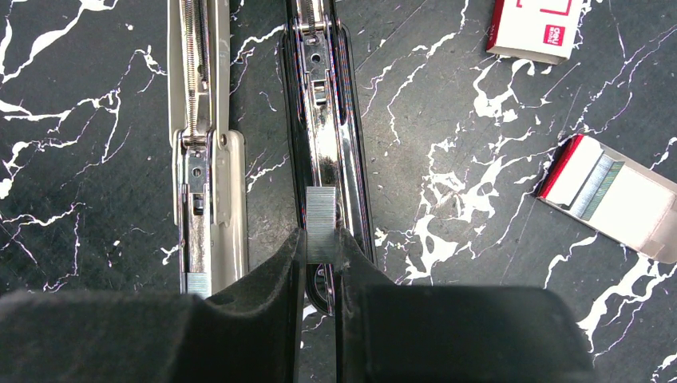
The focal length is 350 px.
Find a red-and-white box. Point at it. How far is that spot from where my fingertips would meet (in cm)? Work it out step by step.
Where the fingertips would meet: pixel (320, 236), depth ≈ 14.9 cm
Red-and-white box: pixel (534, 24), depth ≈ 17.1 cm
Forward = object depth - fingertip depth = 17.1 - 14.9 = 2.2 cm
Right of the fingertips ≈ 10.5 cm
Down from the fingertips ≈ -10.3 cm
Straight-line distance = √(forward² + right² + down²) = √(2.2² + 10.5² + (-10.3)²) = 14.9 cm
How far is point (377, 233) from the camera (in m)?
0.194
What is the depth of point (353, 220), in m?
0.170
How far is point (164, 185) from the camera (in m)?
0.192
